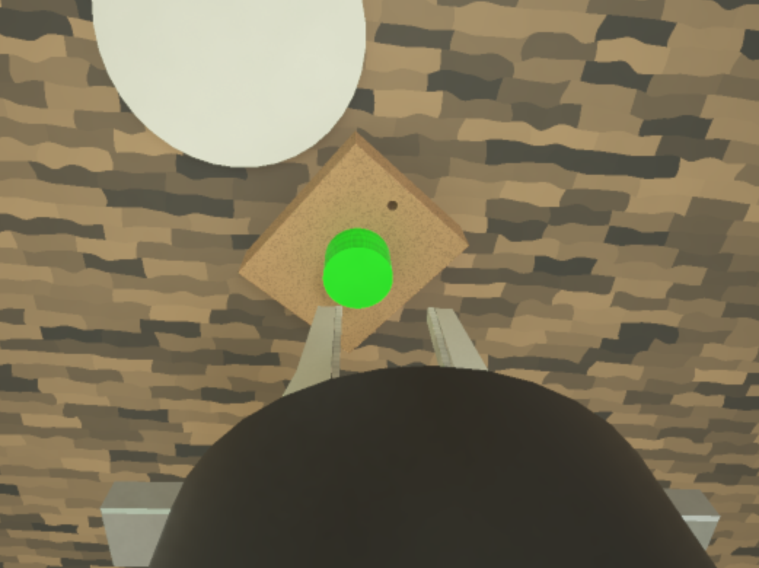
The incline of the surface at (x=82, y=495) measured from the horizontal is 0°.
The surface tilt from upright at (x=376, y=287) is 90°.
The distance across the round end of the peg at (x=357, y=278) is 1.0 in.
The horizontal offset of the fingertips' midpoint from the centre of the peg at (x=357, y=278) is 0.7 in.
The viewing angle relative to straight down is 30°.
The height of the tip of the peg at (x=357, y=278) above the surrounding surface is 0.7 in.
